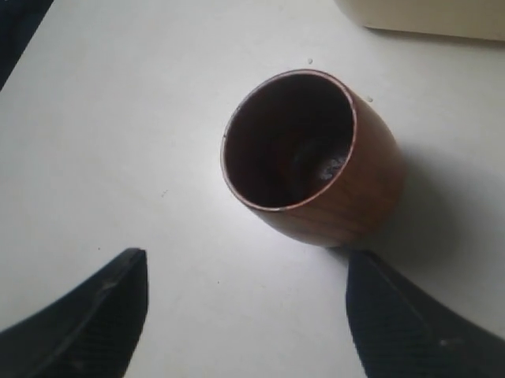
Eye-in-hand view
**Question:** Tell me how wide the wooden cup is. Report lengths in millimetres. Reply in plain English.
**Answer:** The wooden cup: about 86 mm.

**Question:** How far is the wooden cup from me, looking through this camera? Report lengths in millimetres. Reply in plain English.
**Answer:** 226 mm from the camera.

